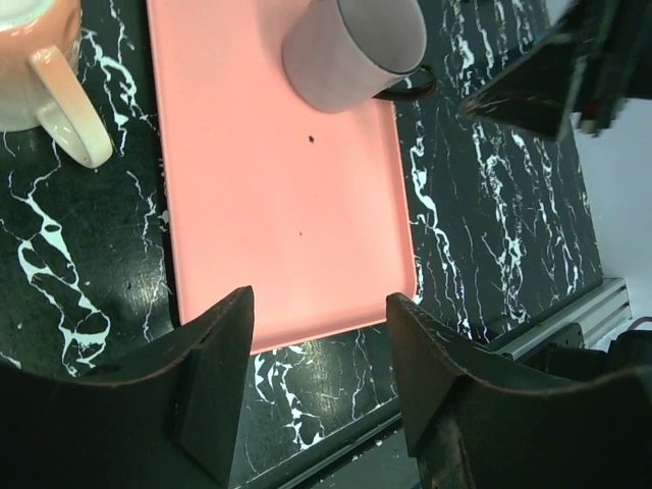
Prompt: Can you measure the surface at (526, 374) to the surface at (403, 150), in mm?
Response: approx. 359 mm

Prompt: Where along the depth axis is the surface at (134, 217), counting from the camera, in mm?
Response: approx. 257 mm

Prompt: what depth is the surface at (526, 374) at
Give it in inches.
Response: approx. 2.9 in

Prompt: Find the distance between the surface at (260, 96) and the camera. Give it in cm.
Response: approx. 31.7 cm

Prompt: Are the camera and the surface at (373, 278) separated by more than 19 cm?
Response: yes

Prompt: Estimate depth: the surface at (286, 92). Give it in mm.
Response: approx. 332 mm

